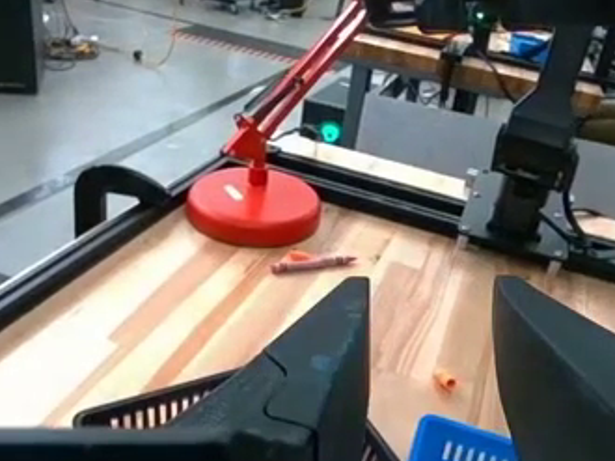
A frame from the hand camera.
If the hand keeps moving straight where it points, how far until the fingertips are level with the black basket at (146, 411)? Use millimeters. Reply in plain English.
Roughly 198 millimetres ahead of the tips.

what in-plane offset gets the end effector aligned with the black basket in the wrist cam view
Use millimeters. Reply in plain English.
151 millimetres left and 185 millimetres down to line up with the black basket.

